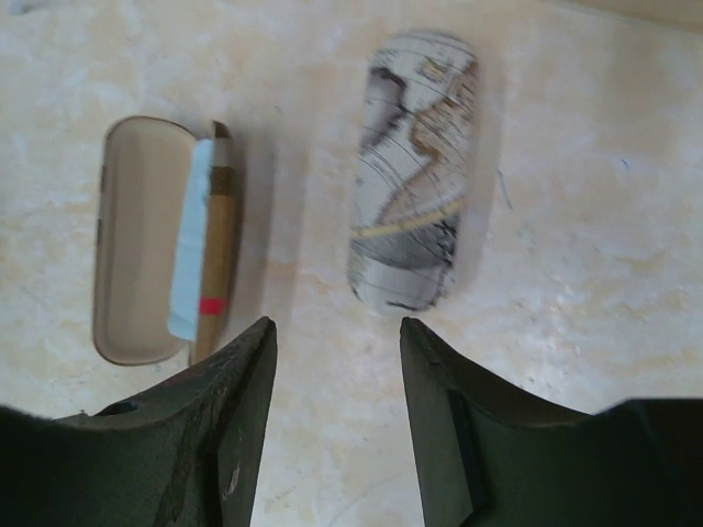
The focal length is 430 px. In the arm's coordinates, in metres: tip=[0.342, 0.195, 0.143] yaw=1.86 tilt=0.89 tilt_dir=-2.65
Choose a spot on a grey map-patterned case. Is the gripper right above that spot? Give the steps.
Grey map-patterned case: pixel (421, 88)
Spot straight below the gripper: (382, 302)
Offset right in the picture ≈ 0.021 m
Offset up in the picture ≈ 0.114 m
Picture right, in the arm's axes = (cos(yaw), sin(yaw)) = (cos(1.86), sin(1.86)) = (-0.285, 0.958)
Picture up, in the arm's axes = (-sin(yaw), cos(yaw)) = (-0.958, -0.285)
Move = offset right · picture right + offset up · picture up = 0.021 · (-0.285, 0.958) + 0.114 · (-0.958, -0.285) = (-0.115, -0.012) m
Target = tip + move = (0.342, 0.195) + (-0.115, -0.012) = (0.227, 0.183) m
Length of the move = √((-0.115)² + (-0.012)²) = 0.116 m
Lined up (within 0.02 m)? 0.116 ≥ 0.02, so no
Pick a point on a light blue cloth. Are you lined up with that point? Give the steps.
Light blue cloth: pixel (193, 219)
Spot straight below the gripper: (382, 302)
Offset right in the picture ≈ -0.129 m
Offset up in the picture ≈ 0.050 m
Picture right, in the arm's axes = (cos(yaw), sin(yaw)) = (cos(1.86), sin(1.86)) = (-0.285, 0.958)
Picture up, in the arm's axes = (-sin(yaw), cos(yaw)) = (-0.958, -0.285)
Move = offset right · picture right + offset up · picture up = -0.129 · (-0.285, 0.958) + 0.050 · (-0.958, -0.285) = (-0.011, -0.138) m
Target = tip + move = (0.342, 0.195) + (-0.011, -0.138) = (0.331, 0.057) m
Length of the move = √((-0.011)² + (-0.138)²) = 0.138 m
Lined up (within 0.02 m)? 0.138 ≥ 0.02, so no
